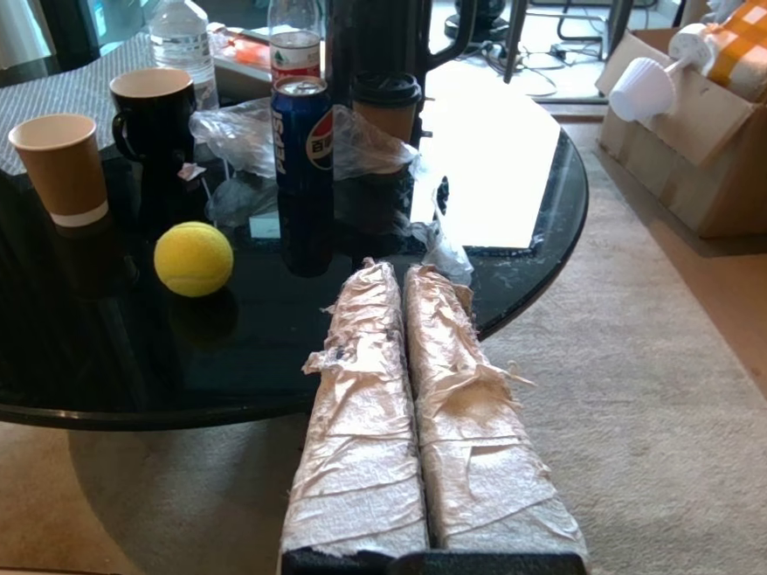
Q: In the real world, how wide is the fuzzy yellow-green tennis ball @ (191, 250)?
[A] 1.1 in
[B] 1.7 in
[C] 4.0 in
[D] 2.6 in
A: D
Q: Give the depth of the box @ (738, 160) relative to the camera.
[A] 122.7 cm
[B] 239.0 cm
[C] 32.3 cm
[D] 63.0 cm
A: A
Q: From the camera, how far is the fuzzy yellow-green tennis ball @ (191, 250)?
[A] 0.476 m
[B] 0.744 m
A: A
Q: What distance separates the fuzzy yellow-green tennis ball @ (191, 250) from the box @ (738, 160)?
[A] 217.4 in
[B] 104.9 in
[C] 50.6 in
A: C
